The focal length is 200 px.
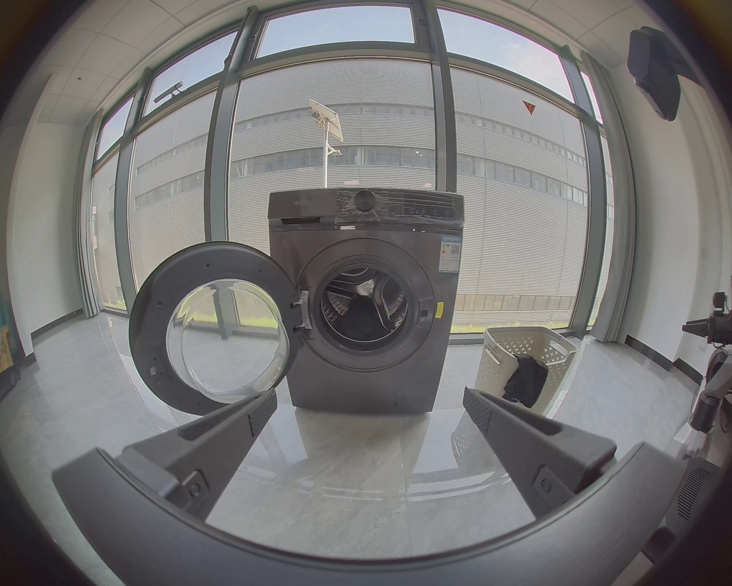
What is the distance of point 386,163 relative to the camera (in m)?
1.061

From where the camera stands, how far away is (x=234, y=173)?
1096 millimetres

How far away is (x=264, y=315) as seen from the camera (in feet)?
1.468

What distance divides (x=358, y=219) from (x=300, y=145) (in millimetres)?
979

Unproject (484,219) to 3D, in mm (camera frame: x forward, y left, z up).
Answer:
(1083, -746, 456)

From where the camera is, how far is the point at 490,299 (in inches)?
48.36

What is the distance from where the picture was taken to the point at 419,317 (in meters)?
0.615

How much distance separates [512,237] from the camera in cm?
110.4

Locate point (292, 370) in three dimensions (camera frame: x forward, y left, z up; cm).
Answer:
(68.1, 27.0, -29.0)

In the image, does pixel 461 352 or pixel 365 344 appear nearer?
pixel 365 344

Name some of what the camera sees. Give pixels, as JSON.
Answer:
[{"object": "machine", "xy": [366, 298]}]

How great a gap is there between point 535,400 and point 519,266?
1.002m

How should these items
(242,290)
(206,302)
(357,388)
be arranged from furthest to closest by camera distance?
(357,388) > (242,290) > (206,302)

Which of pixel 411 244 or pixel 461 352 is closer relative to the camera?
pixel 411 244

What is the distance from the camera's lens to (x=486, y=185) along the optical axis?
1025 mm

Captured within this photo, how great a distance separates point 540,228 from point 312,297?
1.558m

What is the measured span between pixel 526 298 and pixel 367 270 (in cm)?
133.6

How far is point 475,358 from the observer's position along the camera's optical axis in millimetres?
1112
